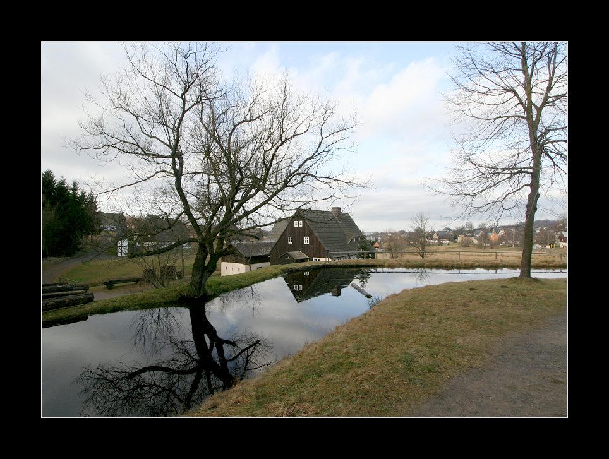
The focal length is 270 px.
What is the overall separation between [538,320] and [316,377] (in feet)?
15.1

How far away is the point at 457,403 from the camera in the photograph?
8.13ft

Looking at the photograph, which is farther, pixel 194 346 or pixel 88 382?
pixel 194 346

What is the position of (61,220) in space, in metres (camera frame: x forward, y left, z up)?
(6.45, 5.84, 0.23)

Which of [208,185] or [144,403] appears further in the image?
[208,185]

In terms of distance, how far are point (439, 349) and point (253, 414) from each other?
269cm

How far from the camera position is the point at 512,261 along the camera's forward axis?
41.6ft

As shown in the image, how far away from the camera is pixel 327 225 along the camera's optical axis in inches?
557

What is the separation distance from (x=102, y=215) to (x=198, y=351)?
14.8 feet

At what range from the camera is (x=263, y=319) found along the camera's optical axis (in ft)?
20.4

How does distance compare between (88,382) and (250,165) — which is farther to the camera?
(250,165)

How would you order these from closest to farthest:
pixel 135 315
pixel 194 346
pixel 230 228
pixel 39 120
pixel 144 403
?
pixel 39 120 < pixel 144 403 < pixel 194 346 < pixel 135 315 < pixel 230 228

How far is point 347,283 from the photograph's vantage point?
10.2 metres

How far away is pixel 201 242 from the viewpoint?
711cm

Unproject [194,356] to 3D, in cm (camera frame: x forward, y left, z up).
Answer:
(447, 183, -212)

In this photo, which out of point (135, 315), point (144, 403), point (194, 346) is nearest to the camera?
point (144, 403)

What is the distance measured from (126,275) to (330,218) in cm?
927

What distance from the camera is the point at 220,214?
745 cm

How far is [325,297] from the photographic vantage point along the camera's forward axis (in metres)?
8.17

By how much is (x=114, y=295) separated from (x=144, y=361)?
711 centimetres

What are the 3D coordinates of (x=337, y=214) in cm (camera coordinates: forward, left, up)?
(773, -96, 42)

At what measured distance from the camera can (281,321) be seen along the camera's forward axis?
6078 mm

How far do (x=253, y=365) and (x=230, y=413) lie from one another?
4.76 ft
